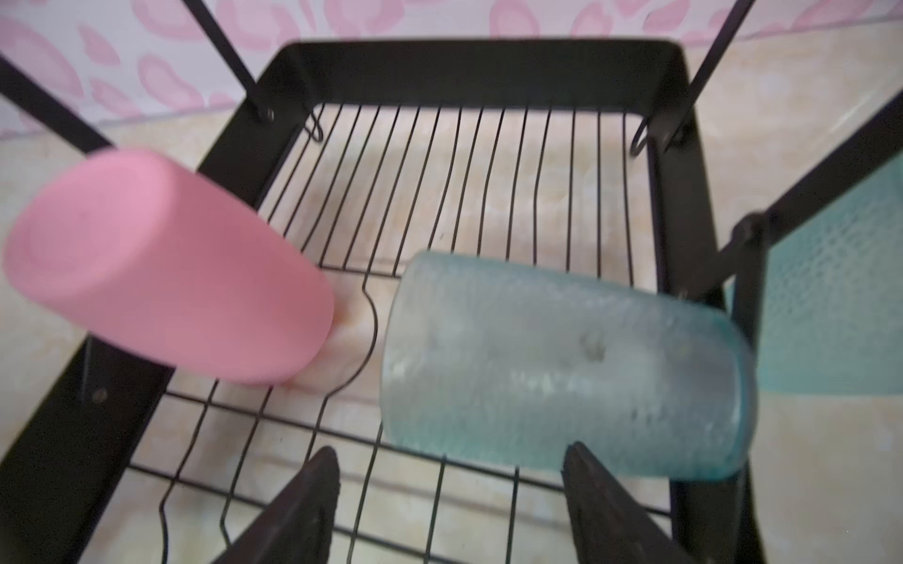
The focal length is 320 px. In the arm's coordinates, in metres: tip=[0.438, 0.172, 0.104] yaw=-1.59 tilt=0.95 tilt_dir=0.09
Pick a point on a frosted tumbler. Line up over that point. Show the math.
Frosted tumbler: pixel (136, 247)
Where the gripper would land: (469, 461)
Error right in the picture ≈ -0.105 m
Error up in the picture ≈ 0.064 m
Picture right, in the arm's axes = (cos(yaw), sin(yaw)) = (cos(-1.59), sin(-1.59)) = (-0.019, -1.000)
Picture up, in the arm's axes = (-sin(yaw), cos(yaw)) = (1.000, -0.019)
Move = error right × picture right + error up × picture up = -0.105 × (-0.019, -1.000) + 0.064 × (1.000, -0.019) = (0.066, 0.104) m
Target = tip + move = (0.438, 0.172) + (0.066, 0.104) = (0.504, 0.276) m
Length of the move = √(0.066² + 0.104²) = 0.123 m
Lined up before the move (within 0.02 m)? 0.123 ≥ 0.02, so no
